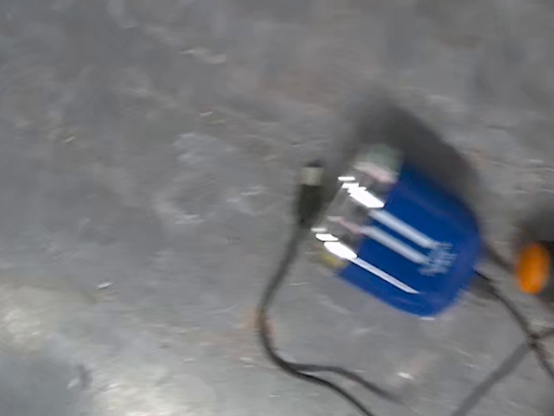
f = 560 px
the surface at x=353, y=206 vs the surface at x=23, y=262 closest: the surface at x=353, y=206
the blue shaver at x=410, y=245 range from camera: 219 millimetres
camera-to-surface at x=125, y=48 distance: 245 millimetres
